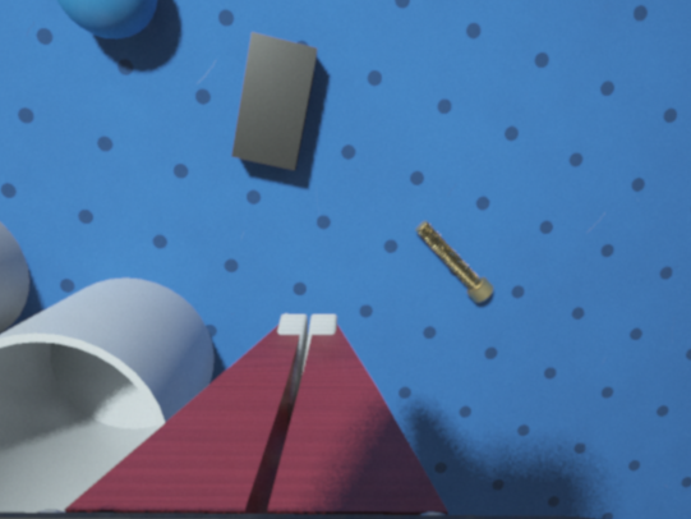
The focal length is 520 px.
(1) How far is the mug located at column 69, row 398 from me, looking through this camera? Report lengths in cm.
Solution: That's 26.6 centimetres.
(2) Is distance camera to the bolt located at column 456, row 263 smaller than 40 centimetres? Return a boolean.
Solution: true
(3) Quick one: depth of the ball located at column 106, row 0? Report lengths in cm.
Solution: Estimated at 20.4 centimetres.
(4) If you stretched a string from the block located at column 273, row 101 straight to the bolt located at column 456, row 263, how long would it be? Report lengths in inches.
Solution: Close to 4.6 inches.
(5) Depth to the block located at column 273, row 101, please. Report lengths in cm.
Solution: Close to 23.0 centimetres.
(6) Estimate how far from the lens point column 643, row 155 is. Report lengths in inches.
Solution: 10.4 inches from the camera.
